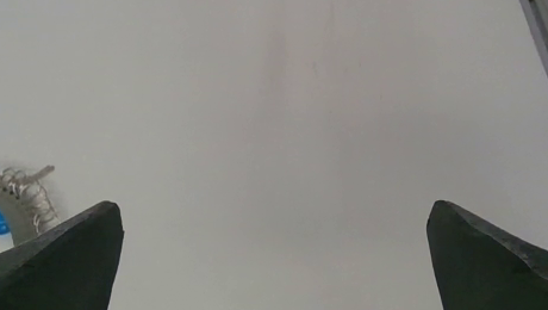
Input: Given the surface at (218, 255) and the surface at (531, 111), return the one farther from the camera. Reply in plain English.
Output: Seen from the camera, of the surface at (218, 255) and the surface at (531, 111) the further one is the surface at (531, 111).
Input: How far does the camera sit from the surface at (126, 284)? Reply in plain English.
Output: The distance between the lens and the surface at (126, 284) is 43.0 cm.
Input: how far is it the surface at (218, 255) to the surface at (284, 135)
Reply in plain English.
Output: The actual distance between the surface at (218, 255) and the surface at (284, 135) is close to 13.6 cm.
Input: From where this photo was taken, how far away is the surface at (284, 135)? Reply in plain English.
Output: The z-distance from the camera to the surface at (284, 135) is 50.4 cm.
Input: distance from camera to the surface at (402, 103)? Reply in plain English.
Output: The distance between the camera and the surface at (402, 103) comes out to 52.2 cm.
Input: Can you tell how far the surface at (404, 190) is from the camera? Reply in plain English.
Output: The estimated depth of the surface at (404, 190) from the camera is 47.1 cm.
Input: Compute the depth of the surface at (30, 208) in camera coordinates. Reply in plain English.
Output: The surface at (30, 208) appears at a camera distance of 46.9 cm.
